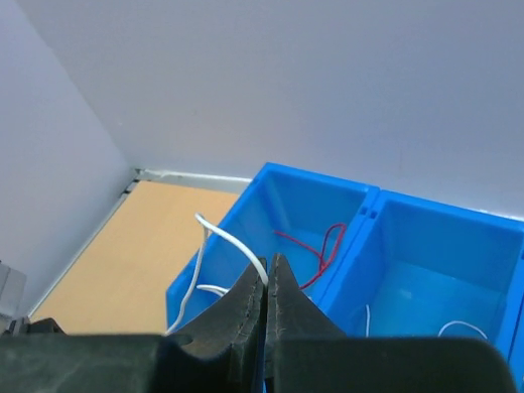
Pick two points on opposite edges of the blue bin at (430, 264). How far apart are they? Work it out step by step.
Real size: about 14.9 cm
Edge pixels: (347, 258), (522, 298)
Size in the image = sqrt((522 - 347)^2 + (298 - 258)^2) = 180 px
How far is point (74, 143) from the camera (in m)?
0.669
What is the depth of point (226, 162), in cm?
66.2
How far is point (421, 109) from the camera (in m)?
0.448
